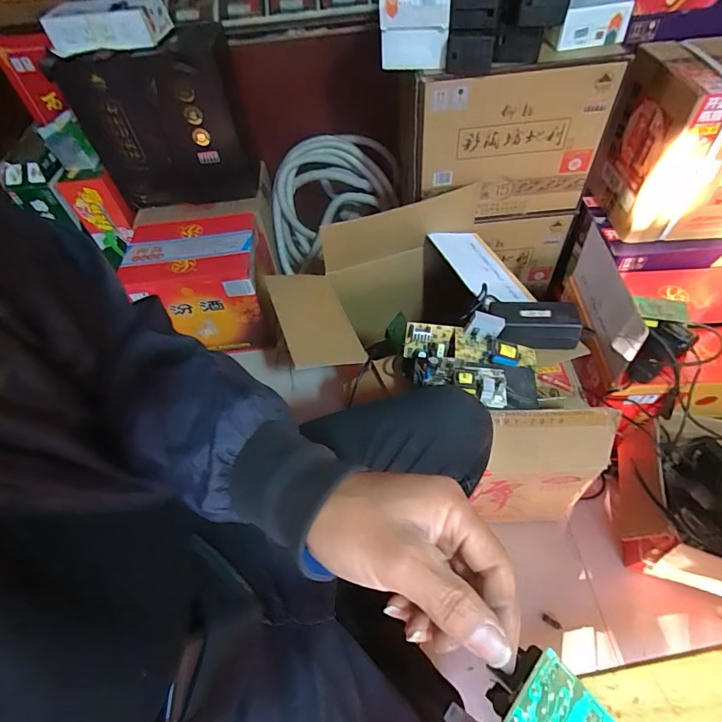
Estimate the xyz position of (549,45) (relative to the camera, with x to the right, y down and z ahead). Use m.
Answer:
(0.348, -0.581, 0.793)

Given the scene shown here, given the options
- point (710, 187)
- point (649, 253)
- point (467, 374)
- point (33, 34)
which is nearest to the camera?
point (467, 374)

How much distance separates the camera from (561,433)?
63.0 cm

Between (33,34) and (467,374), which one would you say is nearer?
(467,374)

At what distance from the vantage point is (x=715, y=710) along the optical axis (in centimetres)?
29.2

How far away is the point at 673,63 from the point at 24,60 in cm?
142.8

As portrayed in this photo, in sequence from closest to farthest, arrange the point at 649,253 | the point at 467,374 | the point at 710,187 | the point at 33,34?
1. the point at 467,374
2. the point at 710,187
3. the point at 649,253
4. the point at 33,34

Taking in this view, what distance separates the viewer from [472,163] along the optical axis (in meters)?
0.907

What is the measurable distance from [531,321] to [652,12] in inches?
23.94

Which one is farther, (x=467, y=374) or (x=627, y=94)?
(x=627, y=94)

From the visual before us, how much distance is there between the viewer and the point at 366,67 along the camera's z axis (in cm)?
108.2

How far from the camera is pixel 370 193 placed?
1257mm

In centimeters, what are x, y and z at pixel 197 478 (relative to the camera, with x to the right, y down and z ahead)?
(-10.4, 7.5, 27.5)

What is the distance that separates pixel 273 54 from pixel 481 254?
2.321 feet

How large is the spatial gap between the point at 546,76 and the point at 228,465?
87.6 centimetres

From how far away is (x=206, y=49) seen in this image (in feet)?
3.410

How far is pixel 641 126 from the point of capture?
82.7 cm

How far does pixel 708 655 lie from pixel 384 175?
121.8 cm

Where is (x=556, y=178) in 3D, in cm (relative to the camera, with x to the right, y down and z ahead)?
(42.8, -40.1, 94.3)

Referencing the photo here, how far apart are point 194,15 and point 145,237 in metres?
0.528

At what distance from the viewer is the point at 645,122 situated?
2.676 feet

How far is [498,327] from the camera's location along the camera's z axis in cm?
72.9

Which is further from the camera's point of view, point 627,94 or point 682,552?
point 627,94
